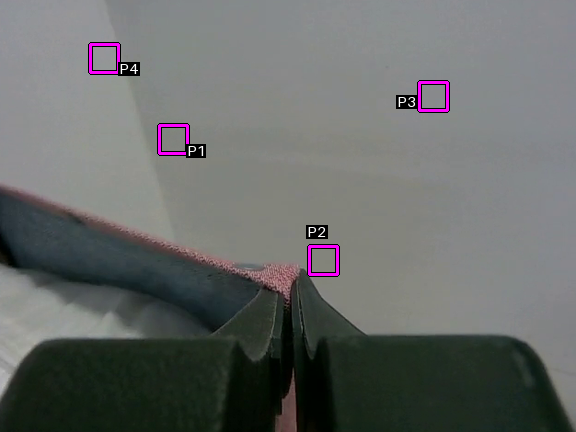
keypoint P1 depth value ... 90.1 cm.
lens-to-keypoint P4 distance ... 81.5 cm.
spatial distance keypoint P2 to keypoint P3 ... 41.5 cm.
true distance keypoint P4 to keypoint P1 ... 22.7 cm.
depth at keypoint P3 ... 56.0 cm.
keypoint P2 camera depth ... 81.9 cm.
